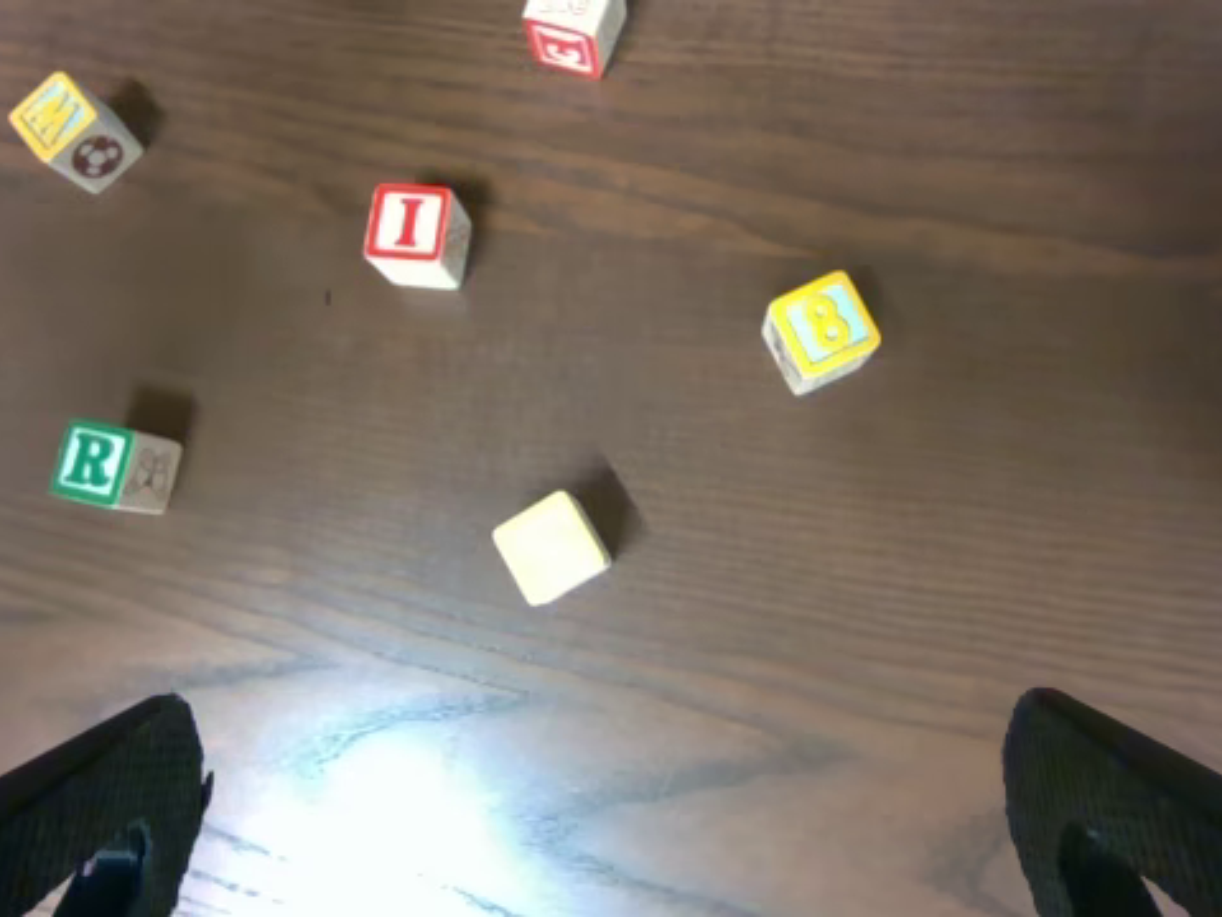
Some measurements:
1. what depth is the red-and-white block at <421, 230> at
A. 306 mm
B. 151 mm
A
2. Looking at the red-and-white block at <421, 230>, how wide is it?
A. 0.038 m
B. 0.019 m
A
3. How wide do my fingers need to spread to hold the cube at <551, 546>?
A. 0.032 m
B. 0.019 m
A
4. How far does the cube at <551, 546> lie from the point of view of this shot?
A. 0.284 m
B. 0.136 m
A
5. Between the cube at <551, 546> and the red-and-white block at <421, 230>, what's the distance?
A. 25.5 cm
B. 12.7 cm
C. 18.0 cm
B
